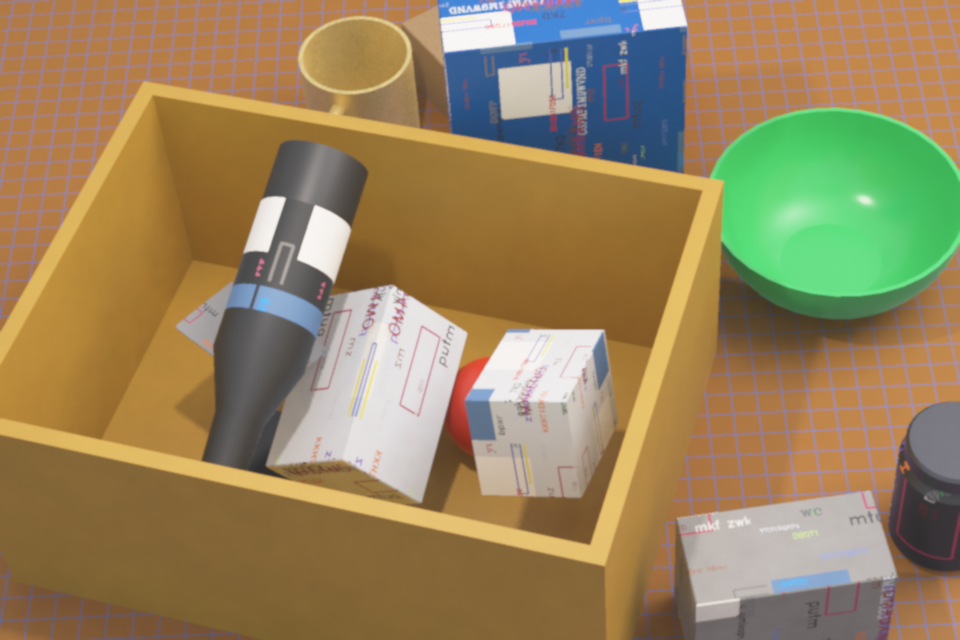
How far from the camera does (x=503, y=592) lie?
1.201 m

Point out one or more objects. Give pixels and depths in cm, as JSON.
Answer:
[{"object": "bottle", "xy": [280, 292], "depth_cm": 129.5}, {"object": "bowl", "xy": [838, 211], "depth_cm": 152.9}]

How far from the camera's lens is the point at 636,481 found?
120.6cm

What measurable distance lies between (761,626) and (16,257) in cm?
63.7

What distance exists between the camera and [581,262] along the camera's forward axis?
4.639 ft

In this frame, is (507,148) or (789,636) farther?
(507,148)

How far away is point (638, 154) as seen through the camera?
1.428 metres

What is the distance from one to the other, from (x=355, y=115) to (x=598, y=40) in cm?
25.9

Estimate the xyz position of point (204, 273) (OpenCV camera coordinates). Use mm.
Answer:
(-201, -34, 1531)

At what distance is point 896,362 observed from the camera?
1444 millimetres

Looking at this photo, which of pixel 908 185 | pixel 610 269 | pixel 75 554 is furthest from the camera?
pixel 908 185

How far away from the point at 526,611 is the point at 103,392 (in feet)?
1.231

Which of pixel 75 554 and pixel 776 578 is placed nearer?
pixel 776 578

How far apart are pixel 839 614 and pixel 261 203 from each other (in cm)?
43.9

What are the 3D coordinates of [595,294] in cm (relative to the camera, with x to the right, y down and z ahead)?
(7.9, -1.7, 143.5)

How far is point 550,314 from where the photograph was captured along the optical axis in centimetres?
146.6

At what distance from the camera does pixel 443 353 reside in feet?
4.477

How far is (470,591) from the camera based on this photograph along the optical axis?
1.211 metres
